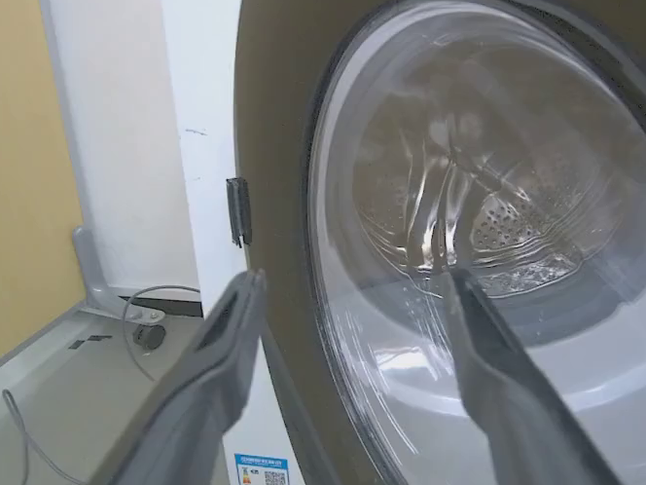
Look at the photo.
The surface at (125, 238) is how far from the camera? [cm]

114.2 cm.

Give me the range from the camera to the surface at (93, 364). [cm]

104.1 cm.

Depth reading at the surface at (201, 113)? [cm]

43.8 cm.

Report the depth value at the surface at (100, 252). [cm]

116.6 cm.

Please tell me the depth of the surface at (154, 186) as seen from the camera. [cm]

107.6 cm.

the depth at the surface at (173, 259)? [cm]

114.0 cm.

